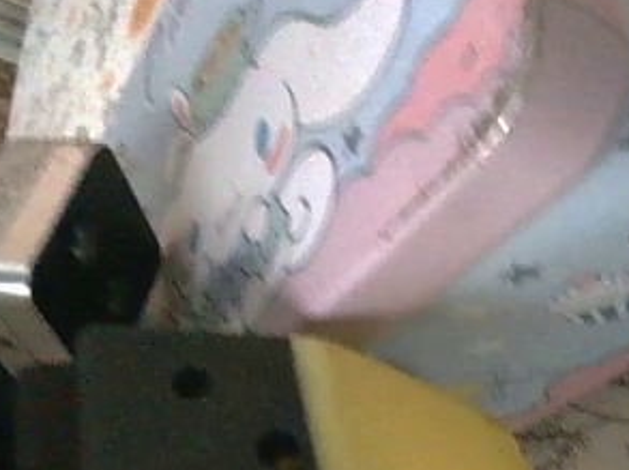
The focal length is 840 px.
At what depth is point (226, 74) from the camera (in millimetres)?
190

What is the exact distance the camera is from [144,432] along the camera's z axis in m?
0.115

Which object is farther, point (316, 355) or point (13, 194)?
point (13, 194)

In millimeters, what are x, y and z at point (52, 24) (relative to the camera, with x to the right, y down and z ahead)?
(-207, -165, 696)

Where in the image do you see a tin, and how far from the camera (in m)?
(516,140), 0.103 m

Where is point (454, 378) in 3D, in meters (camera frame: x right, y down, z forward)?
(0.025, 0.026, 0.147)

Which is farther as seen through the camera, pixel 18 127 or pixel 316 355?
pixel 18 127

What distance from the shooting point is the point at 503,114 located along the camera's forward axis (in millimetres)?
103

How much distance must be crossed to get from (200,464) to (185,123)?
113 mm

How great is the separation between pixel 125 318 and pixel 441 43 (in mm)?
104

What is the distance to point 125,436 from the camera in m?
0.115

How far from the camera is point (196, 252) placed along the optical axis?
18.3cm

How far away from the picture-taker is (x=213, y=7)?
0.207 metres

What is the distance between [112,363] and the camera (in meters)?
0.124

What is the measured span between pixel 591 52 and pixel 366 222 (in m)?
0.038

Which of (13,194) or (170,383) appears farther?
(13,194)

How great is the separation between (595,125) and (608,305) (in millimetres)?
39

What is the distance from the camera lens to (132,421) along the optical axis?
4.57 inches
